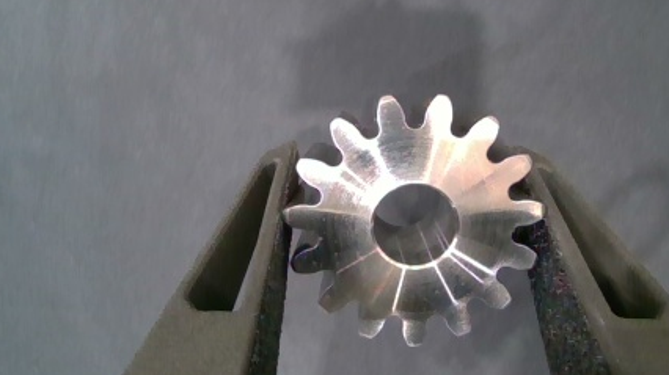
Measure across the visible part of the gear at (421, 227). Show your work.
Physical size ≈ 4.7 cm
Edge pixels: (331, 125), (491, 306)
Size in pixels = √((491 - 331)² + (306 - 125)²) = 242 px
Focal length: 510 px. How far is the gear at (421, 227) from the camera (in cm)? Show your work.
Distance from the camera = focal length · physical size / size in pixels = 510 · 4.7 / 242 = 9.9 cm
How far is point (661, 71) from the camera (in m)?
0.161
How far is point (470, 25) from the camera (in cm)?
15.9
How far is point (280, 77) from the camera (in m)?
0.164
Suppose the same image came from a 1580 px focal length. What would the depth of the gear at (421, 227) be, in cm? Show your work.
Distance from the camera = focal length · physical size / size in pixels = 1580 · 4.7 / 242 = 30.7 cm
